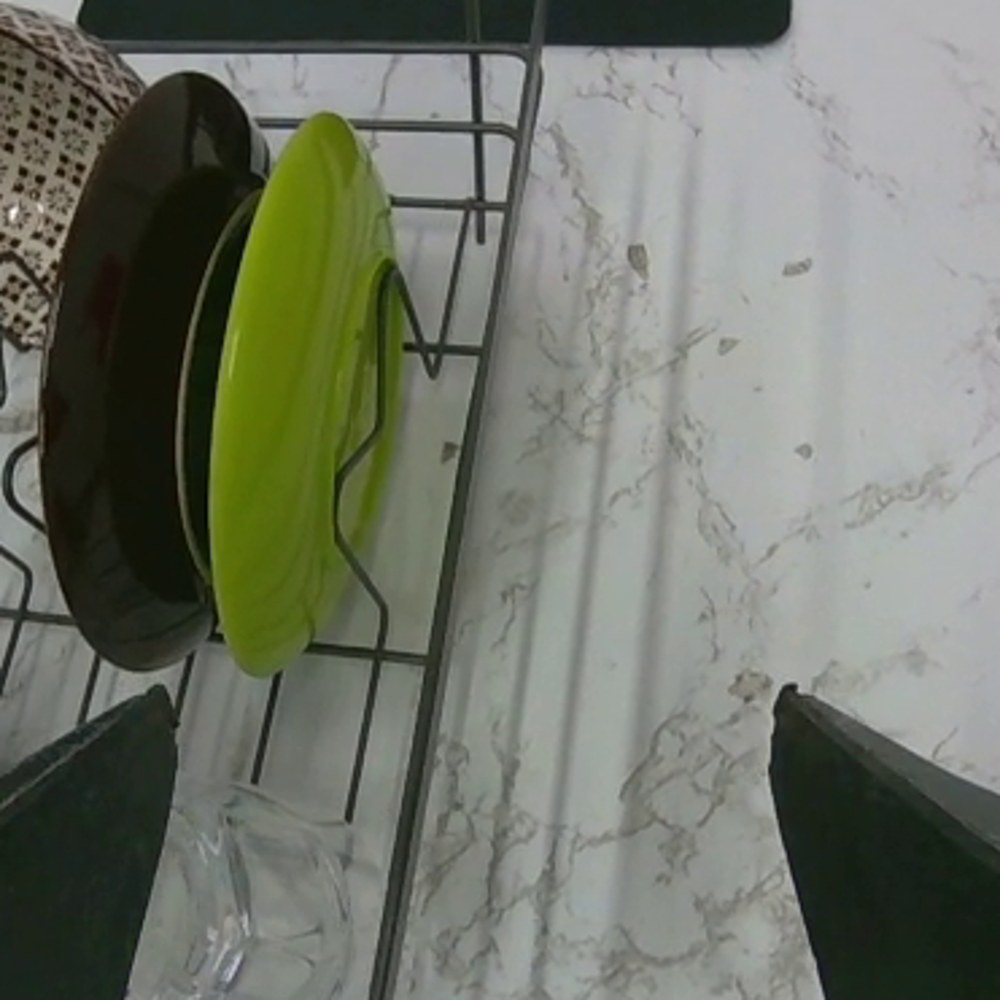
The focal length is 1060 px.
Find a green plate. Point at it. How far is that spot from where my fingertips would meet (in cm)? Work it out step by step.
Where the fingertips would meet: pixel (469, 721), depth ≈ 14.9 cm
Green plate: pixel (305, 362), depth ≈ 23.5 cm
Ahead = object depth - fingertip depth = 23.5 - 14.9 = 8.6 cm
Right of the fingertips ≈ -3.8 cm
Down from the fingertips ≈ -6.8 cm
Distance = sqrt(ahead^2 + right^2 + down^2) = sqrt(8.6^2 + (-3.8)^2 + (-6.8)^2) = 11.6 cm
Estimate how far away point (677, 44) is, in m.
0.416
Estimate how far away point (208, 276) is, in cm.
23.4
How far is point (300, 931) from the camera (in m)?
0.232
